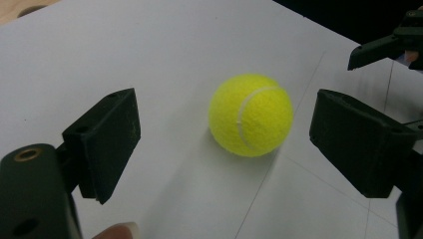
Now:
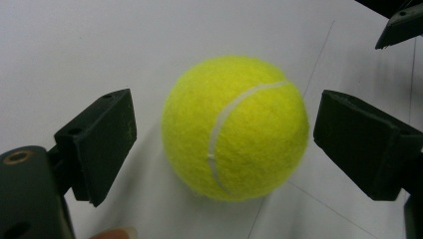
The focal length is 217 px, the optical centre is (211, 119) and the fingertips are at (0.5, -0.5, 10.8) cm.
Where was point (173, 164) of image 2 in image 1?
[216, 131]
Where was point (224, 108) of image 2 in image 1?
[245, 98]
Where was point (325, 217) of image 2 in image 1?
[313, 182]
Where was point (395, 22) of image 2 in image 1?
[355, 53]
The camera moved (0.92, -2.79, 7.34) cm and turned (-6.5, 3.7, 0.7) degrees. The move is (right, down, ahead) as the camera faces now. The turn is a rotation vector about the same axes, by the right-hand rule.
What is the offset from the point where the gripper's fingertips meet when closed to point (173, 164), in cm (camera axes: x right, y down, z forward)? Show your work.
Match in image 1: (216, 131)
Lens distortion: small
Without the rotation = (216, 131) rotated by (6.5, -3.7, -0.7) degrees = (202, 106)
Disparity in y = 106 − 164 = -58 px
Pixels from centre = 106 − 119 = -13 px
Depth = (focal length × move down − pixels from centre × move ahead) / disparity = (217 × (-2.79) − (-13) × 7.34) / (-58) = (-605.43 − (-95.42)) / (-58) = -510.01 / (-58) = 8.8 cm
Right of the camera = (x − centre x) × depth / focal length = (173 − 211) × 8.8 / 217 = -1.5 cm
Down from the camera = (y − centre y) × depth / focal length = (164 − 119) × 8.8 / 217 = 1.8 cm
Offset = (right, down, depth) − fingertips = (-1.5, 1.8, 8.8) − (0.5, -0.5, 10.8) = (-2.0, 2.3, -2.0) cm
Between the fingers? maybe
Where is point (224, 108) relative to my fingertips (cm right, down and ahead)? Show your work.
Match in image 1: (245, 98)
Lens distortion: small
Without the rotation = (245, 98) rotated by (6.5, -3.7, -0.7) degrees = (231, 73)
Disparity in y = 73 − 108 = -35 px
Pixels from centre = 73 − 119 = -46 px
Depth = (focal length × move down − pixels from centre × move ahead) / disparity = (217 × (-2.79) − (-46) × 7.34) / (-35) = (-605.43 − (-337.64)) / (-35) = -267.79 / (-35) = 7.7 cm
Right of the camera = (x − centre x) × depth / focal length = (224 − 211) × 7.7 / 217 = 0.5 cm
Down from the camera = (y − centre y) × depth / focal length = (108 − 119) × 7.7 / 217 = -0.4 cm
Offset = (right, down, depth) − fingertips = (0.5, -0.4, 7.7) − (0.5, -0.5, 10.8) = (0.0, 0.1, -3.1) cm
Between the fingers? maybe
